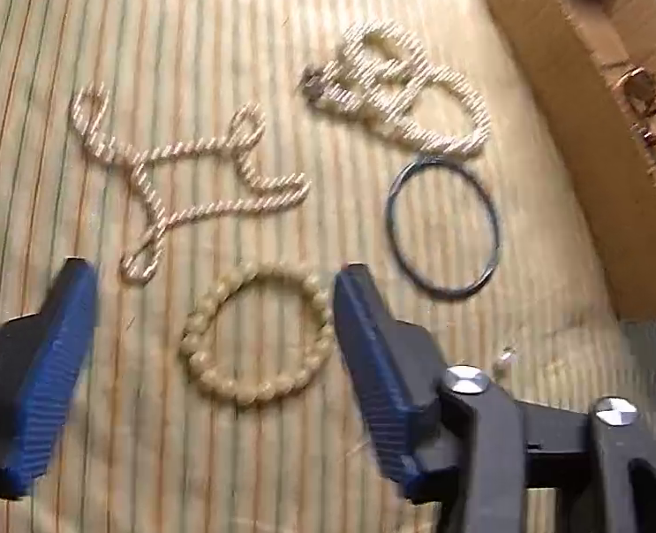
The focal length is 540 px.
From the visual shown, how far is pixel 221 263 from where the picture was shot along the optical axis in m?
0.217

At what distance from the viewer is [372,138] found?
0.262 meters

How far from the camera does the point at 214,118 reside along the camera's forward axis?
9.03 inches

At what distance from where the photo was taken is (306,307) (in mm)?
229

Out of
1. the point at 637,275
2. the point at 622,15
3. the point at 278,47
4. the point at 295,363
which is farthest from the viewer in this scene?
the point at 622,15

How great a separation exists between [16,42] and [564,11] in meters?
0.291

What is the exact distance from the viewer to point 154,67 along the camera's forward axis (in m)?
0.222

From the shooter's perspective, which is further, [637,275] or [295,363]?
[637,275]

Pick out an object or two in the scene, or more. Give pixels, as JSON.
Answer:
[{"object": "cream beaded bracelet", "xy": [255, 338]}, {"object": "dark blue bangle", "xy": [445, 227]}]

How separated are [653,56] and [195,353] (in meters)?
0.420

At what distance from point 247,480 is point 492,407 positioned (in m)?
0.148

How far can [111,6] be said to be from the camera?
0.712 feet

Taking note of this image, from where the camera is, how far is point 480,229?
10.94 inches

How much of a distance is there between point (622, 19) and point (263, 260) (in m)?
0.385

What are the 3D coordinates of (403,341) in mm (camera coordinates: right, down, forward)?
(14, 14, 96)

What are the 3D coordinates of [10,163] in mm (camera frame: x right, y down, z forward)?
(-123, -36, 184)

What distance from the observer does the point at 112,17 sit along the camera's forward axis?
216mm

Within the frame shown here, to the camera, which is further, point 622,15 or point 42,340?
point 622,15
